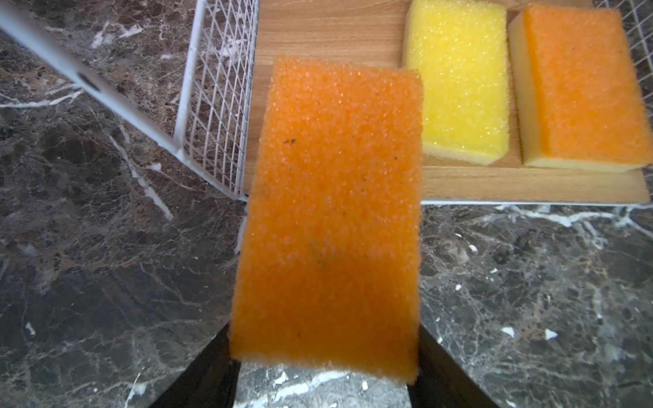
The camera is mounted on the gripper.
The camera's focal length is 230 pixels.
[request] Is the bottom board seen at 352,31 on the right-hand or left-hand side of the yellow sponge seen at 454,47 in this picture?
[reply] left
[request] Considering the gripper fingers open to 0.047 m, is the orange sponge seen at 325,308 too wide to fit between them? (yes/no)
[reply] yes
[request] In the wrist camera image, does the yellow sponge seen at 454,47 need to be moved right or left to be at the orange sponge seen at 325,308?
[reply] left
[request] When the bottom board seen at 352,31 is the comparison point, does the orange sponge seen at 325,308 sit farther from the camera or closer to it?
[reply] closer
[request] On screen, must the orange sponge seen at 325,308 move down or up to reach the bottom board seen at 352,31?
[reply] up
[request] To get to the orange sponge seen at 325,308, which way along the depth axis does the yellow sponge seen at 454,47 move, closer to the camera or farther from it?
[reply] closer
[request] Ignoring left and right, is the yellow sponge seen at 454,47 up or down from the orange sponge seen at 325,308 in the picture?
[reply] up
